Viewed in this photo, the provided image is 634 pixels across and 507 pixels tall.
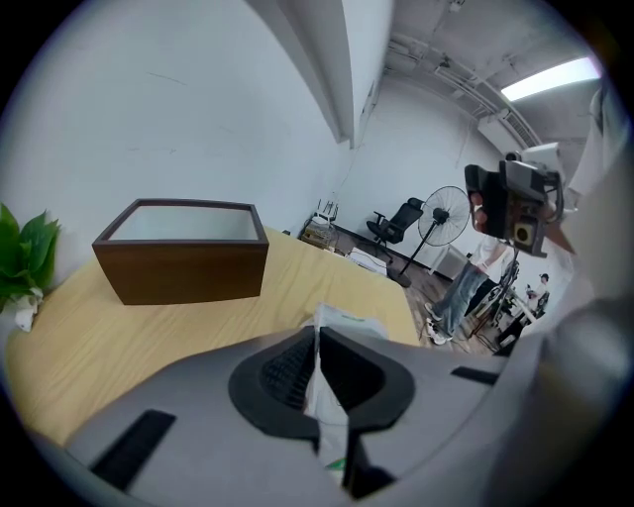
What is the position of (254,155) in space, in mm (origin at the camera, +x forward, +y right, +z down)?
(477, -237, -367)

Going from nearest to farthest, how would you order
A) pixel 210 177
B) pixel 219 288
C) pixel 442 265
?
pixel 219 288 → pixel 210 177 → pixel 442 265

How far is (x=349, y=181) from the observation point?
2.448 m

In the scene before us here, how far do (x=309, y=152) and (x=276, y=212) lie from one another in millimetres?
509

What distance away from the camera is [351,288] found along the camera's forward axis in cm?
31.2

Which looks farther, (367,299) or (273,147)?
(273,147)

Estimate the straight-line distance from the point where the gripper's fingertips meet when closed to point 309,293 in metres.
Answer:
0.154

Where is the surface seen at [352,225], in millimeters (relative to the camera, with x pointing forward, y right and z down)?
(2783, 661, -543)

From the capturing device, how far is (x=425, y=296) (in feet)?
6.277

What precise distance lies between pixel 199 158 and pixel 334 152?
1718 millimetres

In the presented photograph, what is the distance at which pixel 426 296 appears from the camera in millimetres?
1924

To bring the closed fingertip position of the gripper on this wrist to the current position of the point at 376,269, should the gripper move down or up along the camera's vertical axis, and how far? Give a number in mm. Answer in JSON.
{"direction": "down", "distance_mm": 121}

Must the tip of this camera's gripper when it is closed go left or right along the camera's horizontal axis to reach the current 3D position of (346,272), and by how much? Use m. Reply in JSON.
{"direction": "right", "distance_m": 0.061}

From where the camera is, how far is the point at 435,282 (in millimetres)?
2462

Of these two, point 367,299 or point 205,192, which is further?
point 205,192

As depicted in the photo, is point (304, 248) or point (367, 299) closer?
point (367, 299)

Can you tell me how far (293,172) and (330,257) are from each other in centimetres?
74.1

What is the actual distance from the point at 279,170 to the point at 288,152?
0.115 metres

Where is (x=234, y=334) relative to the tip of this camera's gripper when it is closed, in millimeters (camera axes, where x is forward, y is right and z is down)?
(49, -111, 47)

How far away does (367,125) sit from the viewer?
1983mm

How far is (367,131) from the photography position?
2027 millimetres

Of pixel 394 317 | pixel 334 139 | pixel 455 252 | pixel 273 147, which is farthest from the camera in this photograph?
pixel 455 252

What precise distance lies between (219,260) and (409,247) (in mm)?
3160

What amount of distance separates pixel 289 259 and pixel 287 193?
2.468 ft

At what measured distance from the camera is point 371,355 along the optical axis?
6.0 cm

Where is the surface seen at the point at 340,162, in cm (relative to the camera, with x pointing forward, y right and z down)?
(224.0, 37.7, -150.7)

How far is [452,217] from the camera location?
4.673 feet
